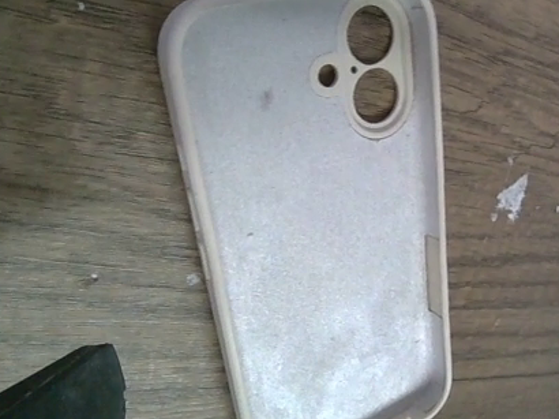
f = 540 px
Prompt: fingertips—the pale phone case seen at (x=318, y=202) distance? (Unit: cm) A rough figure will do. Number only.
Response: 7

